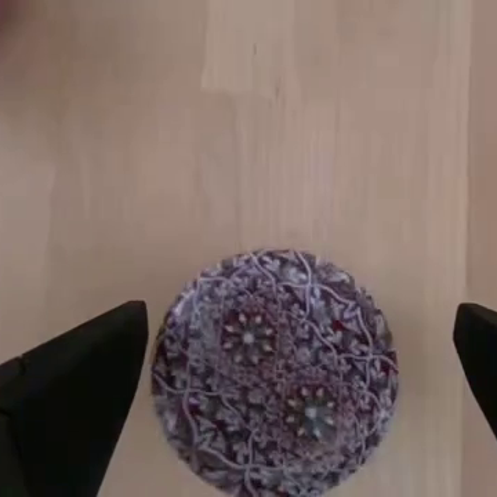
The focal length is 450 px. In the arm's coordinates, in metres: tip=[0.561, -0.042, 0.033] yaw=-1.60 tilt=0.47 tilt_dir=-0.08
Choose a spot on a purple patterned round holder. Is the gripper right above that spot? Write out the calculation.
Purple patterned round holder: at (274, 366)
Where the gripper would land: (307, 322)
Offset right in the picture ~ -0.009 m
Offset up in the picture ~ -0.010 m
Picture right, in the arm's axes = (cos(yaw), sin(yaw)) = (cos(-1.60), sin(-1.60)) = (-0.029, -1.000)
Picture up, in the arm's axes = (-sin(yaw), cos(yaw)) = (1.000, -0.029)
Move = offset right * picture right + offset up * picture up = -0.009 * (-0.029, -1.000) + (-0.010) * (1.000, -0.029) = (-0.010, 0.009) m
New position = tip + move = (0.561, -0.042) + (-0.010, 0.009) = (0.551, -0.033) m
Distance to move = sqrt((-0.010)**2 + 0.009**2) = 0.013 m
Lined up (within 0.02 m)? 0.013 < 0.02, so yes
